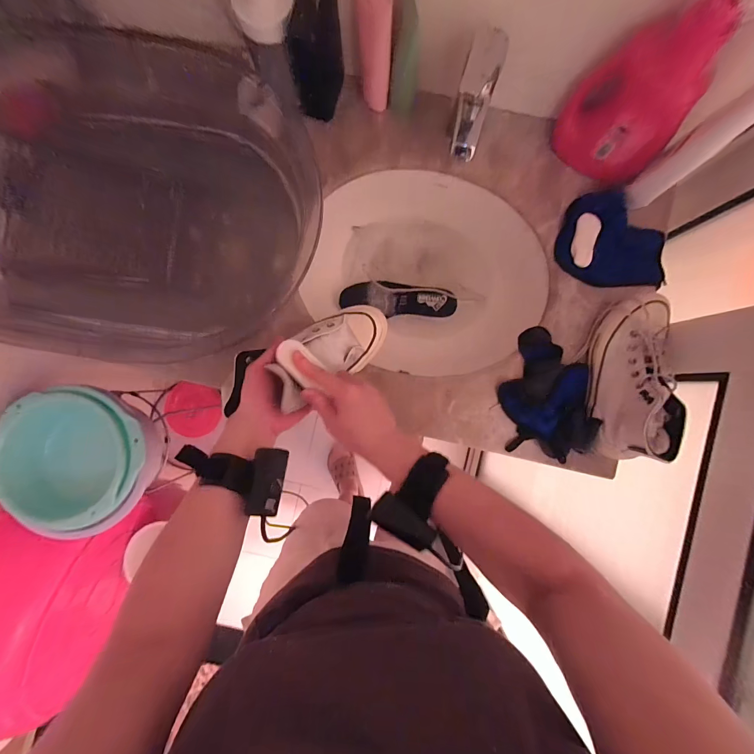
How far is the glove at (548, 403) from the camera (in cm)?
52.3
